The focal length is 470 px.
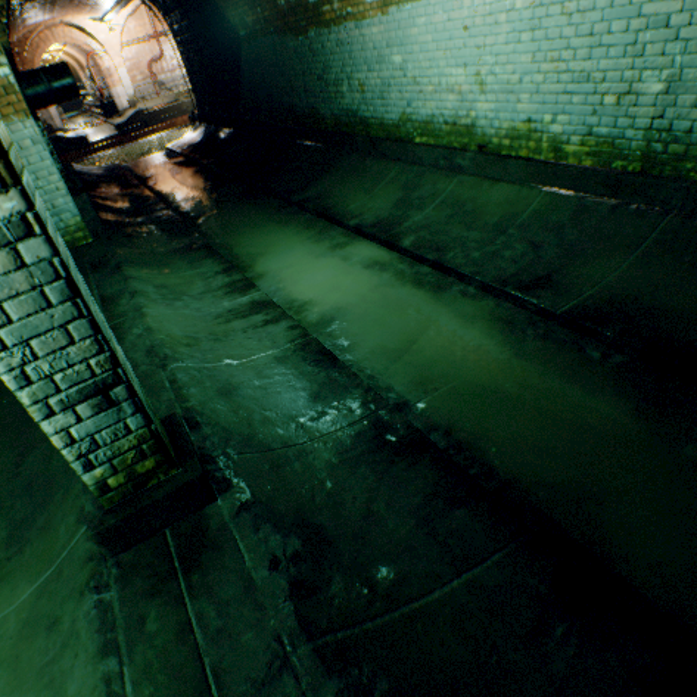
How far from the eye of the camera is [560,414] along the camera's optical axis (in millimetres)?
3318

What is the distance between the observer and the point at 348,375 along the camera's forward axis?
12.6 feet

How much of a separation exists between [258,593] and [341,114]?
26.1ft

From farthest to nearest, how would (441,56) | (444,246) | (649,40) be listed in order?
(441,56) > (444,246) > (649,40)

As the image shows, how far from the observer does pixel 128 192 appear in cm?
1064

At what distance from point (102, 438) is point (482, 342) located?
3.03 metres

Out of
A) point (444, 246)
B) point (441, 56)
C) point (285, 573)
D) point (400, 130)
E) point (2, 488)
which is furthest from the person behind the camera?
point (400, 130)

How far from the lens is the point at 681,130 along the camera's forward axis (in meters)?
4.09

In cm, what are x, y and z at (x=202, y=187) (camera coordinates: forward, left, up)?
(1017, 325, 354)

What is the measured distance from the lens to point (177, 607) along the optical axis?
2.11 metres

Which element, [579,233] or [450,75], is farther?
[450,75]

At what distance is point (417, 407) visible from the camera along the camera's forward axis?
3.59m

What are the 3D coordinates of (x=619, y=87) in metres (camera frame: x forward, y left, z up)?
(4.32, -2.32, 2.26)

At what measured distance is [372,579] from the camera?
2.31m

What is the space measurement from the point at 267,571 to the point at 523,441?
1.86m

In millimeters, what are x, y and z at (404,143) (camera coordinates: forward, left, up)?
(6960, -784, 2972)

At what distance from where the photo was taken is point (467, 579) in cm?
236

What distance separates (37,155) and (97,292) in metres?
1.91

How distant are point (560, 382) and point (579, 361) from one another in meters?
0.28

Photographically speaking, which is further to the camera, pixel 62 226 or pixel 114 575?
pixel 62 226

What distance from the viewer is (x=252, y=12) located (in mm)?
9096

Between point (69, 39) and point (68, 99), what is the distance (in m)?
20.3

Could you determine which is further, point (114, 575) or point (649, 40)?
point (649, 40)
